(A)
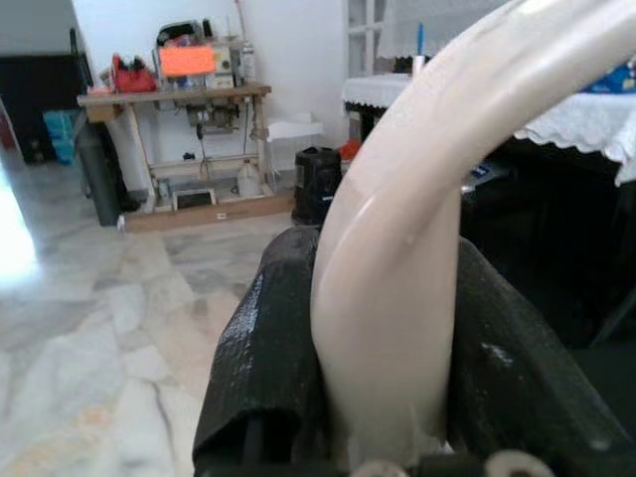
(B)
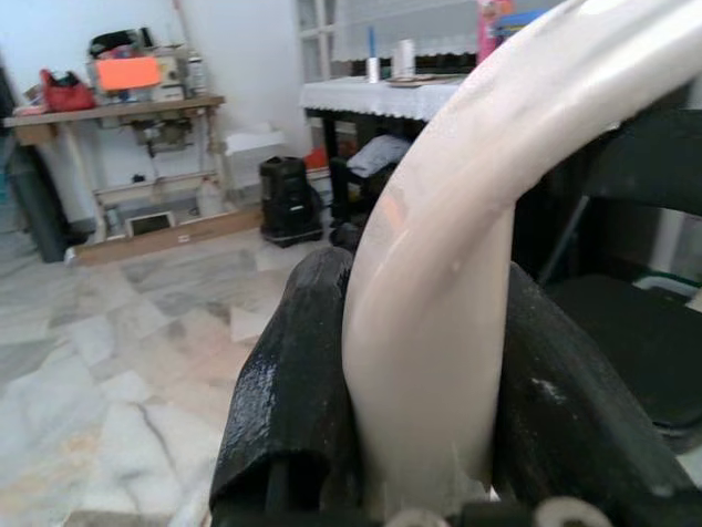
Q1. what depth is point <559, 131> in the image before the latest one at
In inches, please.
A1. Roughly 36.7 inches from the viewpoint.

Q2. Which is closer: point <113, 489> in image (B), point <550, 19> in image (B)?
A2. point <550, 19> in image (B)

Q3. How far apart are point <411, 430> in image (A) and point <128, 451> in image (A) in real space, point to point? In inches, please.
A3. About 43.6 inches, straight-line.

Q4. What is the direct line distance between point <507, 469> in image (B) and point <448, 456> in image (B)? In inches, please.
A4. Roughly 0.3 inches.

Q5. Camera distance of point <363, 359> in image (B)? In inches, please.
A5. Estimated at 2.3 inches.

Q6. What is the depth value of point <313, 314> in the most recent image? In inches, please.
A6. That's 2.6 inches.

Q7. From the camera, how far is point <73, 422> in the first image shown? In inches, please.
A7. I'd estimate 40.3 inches.

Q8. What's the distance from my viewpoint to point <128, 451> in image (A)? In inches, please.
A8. It's 37.2 inches away.

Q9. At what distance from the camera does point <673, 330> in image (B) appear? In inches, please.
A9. That's 31.6 inches.

